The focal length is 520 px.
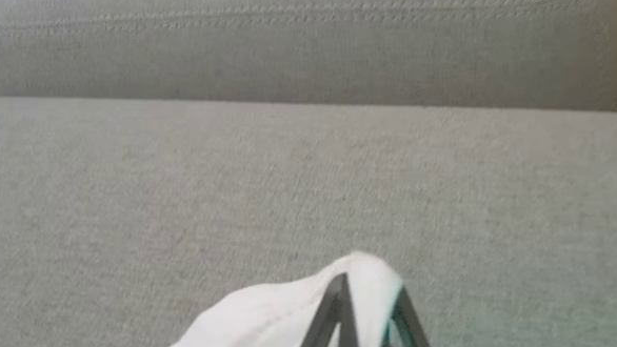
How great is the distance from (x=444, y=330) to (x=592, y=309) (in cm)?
4.4

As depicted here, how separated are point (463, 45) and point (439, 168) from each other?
185 millimetres

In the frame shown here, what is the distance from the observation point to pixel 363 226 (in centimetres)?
18.2

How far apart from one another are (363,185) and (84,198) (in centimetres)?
11.7

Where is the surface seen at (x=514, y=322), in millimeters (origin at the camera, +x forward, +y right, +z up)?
(142, 60, -43)

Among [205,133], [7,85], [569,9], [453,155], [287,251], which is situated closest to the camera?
[287,251]

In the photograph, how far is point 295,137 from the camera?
22.7 cm

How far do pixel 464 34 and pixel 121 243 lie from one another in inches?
10.17

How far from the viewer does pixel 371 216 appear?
185 mm

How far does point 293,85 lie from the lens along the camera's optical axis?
1.288 feet

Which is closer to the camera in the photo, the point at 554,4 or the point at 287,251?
the point at 287,251

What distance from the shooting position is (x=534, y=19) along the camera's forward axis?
340 millimetres

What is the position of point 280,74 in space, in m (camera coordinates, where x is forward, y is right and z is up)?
(0.391, -0.019, 0.070)

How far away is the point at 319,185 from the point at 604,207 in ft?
0.336

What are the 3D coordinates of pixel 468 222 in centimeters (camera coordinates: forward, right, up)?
(17.4, 5.5, -1.7)

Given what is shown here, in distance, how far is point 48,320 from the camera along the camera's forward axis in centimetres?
18.0

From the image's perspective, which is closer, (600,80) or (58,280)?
(58,280)

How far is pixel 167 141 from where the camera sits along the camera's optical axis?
0.244 metres

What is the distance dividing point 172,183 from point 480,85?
23.1 centimetres

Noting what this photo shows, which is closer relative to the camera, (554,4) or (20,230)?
(20,230)

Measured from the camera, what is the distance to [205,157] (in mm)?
229

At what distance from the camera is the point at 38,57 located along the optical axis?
0.434 metres

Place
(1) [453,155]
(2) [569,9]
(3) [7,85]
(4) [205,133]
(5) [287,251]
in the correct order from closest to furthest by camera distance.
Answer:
(5) [287,251] → (1) [453,155] → (4) [205,133] → (2) [569,9] → (3) [7,85]
